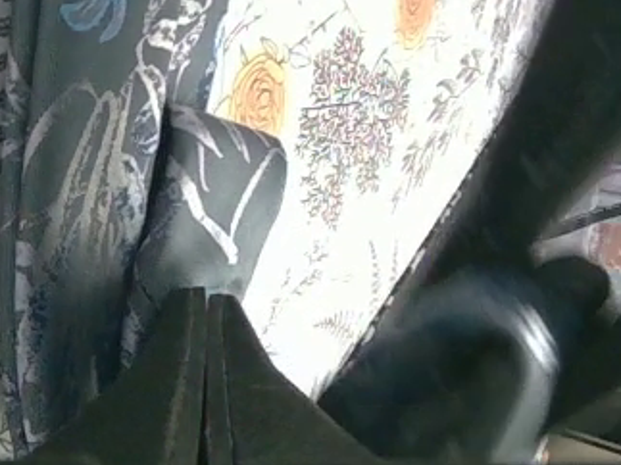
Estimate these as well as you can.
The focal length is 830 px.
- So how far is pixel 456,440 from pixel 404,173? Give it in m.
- about 0.204 metres
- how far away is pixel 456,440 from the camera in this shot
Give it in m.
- about 0.103 metres
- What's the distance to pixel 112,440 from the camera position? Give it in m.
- about 0.080 metres
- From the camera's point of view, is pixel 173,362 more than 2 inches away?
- yep
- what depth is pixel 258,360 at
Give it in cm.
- about 10.8 centimetres
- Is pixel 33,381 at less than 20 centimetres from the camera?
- yep
